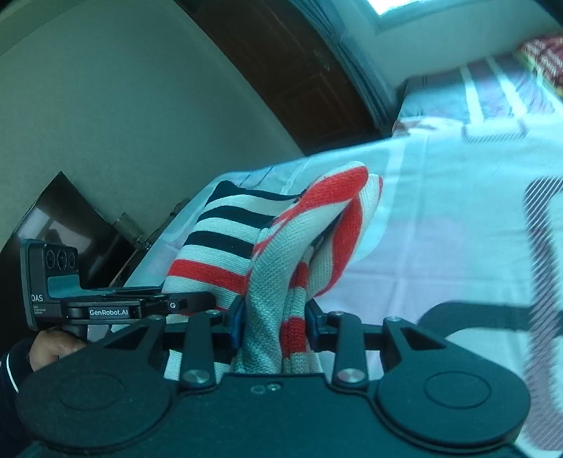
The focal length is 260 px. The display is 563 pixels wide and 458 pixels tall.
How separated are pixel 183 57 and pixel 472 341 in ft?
7.775

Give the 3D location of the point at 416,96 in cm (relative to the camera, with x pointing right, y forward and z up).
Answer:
(74.0, 110.4, 77.9)

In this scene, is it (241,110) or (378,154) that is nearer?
(378,154)

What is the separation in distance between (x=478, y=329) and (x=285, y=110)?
7.523 ft

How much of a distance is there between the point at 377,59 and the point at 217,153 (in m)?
1.380

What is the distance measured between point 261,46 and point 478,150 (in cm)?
203.9

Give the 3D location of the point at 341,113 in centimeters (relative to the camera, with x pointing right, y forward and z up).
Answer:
(49.9, 185.9, 101.8)

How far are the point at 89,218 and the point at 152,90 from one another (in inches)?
41.92

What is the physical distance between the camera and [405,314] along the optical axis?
0.222m

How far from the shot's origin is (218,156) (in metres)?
1.938

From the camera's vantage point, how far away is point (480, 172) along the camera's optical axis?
258mm

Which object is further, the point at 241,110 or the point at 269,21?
the point at 241,110

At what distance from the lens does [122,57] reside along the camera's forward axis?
1.347 metres

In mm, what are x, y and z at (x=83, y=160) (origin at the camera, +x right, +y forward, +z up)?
(-1258, 1297, 527)

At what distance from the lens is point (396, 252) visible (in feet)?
0.909

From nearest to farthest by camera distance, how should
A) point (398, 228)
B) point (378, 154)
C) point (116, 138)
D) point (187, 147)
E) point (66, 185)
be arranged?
1. point (398, 228)
2. point (378, 154)
3. point (66, 185)
4. point (116, 138)
5. point (187, 147)

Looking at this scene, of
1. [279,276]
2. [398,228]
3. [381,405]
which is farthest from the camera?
[398,228]

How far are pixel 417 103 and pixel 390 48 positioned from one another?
611 millimetres

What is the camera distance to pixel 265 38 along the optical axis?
1.598 metres

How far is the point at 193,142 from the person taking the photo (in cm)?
180.6

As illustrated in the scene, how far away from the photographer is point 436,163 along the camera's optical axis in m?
0.314

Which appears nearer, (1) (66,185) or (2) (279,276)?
(2) (279,276)

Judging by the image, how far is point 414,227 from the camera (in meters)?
0.281
